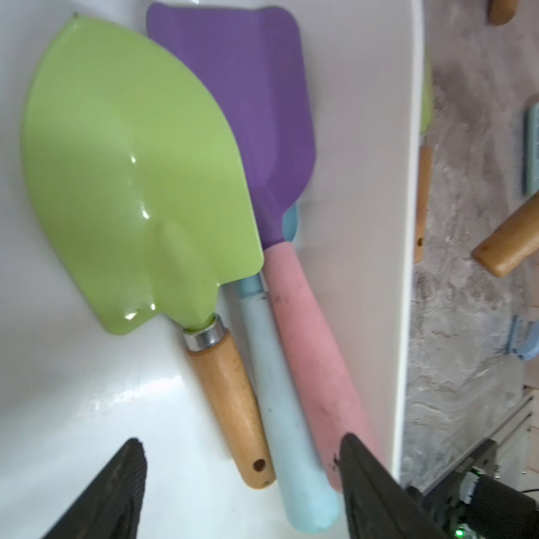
Of the two candidates, the purple-bladed pink-handled shovel near [257, 94] and the pale blue handle near [281, 399], the one nearest the TCP is the pale blue handle.
To line up with the green-bladed wooden-handled shovel near [135, 188], the gripper must shift left.
Looking down the gripper's axis, the fingertips are behind the green-bladed wooden-handled shovel near [135, 188] by 4.7 centimetres.
